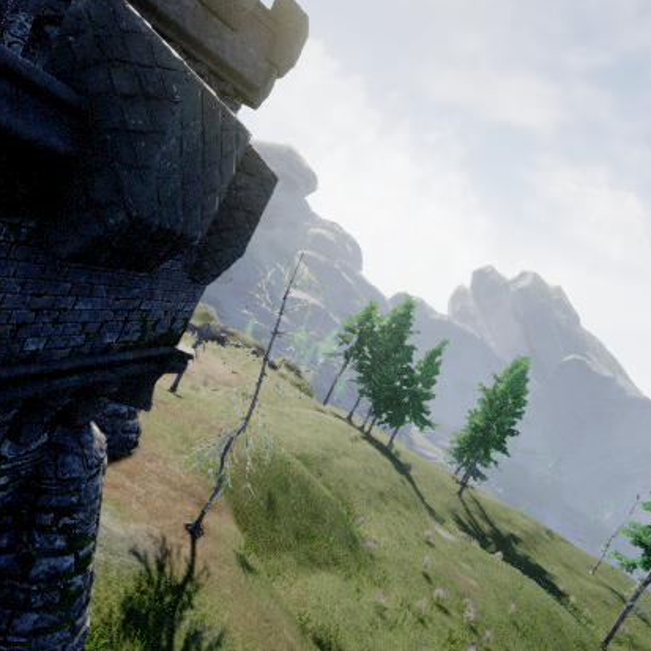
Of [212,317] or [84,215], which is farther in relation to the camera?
[212,317]

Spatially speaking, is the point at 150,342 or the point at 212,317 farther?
the point at 212,317

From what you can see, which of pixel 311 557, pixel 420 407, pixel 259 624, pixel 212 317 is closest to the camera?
pixel 259 624

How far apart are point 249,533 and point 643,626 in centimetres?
3525

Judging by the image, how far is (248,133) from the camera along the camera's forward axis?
510 cm

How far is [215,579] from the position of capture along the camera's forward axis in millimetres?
13712

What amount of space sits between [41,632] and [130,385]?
366 centimetres

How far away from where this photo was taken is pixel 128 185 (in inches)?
158

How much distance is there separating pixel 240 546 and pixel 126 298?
12146 millimetres

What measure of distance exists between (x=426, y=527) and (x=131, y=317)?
27090 mm

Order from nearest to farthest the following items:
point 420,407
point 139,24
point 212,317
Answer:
point 139,24, point 420,407, point 212,317

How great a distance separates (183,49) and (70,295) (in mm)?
12072

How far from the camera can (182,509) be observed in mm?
15673

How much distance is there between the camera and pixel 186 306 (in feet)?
24.7

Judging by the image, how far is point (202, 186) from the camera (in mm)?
4786

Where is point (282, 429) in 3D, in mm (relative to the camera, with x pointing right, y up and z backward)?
(-2764, -6494, -32335)

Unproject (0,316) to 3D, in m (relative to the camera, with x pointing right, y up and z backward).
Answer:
(-2.80, 0.09, -4.25)

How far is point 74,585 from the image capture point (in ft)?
25.0

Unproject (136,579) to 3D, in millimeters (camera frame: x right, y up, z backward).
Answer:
(-4438, -5879, -11977)

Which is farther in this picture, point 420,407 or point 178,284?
point 420,407

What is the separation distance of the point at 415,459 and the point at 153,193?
4941 cm

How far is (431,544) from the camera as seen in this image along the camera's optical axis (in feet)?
90.8

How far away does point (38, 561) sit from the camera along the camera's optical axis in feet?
23.2
